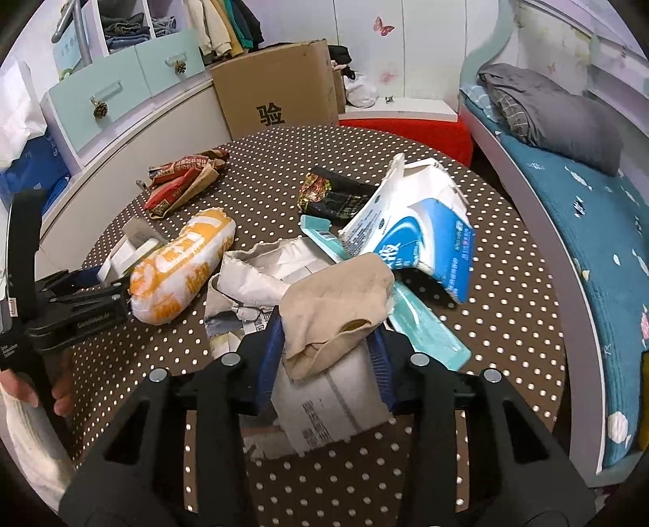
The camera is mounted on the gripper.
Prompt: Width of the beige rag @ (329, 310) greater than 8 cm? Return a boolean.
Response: False

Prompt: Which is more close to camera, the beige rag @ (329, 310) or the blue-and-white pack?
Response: The beige rag

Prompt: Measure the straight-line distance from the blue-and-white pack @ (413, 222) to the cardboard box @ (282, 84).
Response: 91.8 cm

